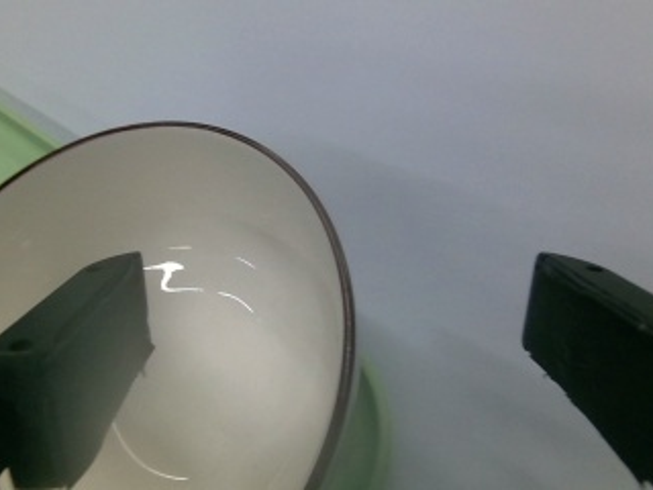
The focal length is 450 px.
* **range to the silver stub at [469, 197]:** silver stub not visible
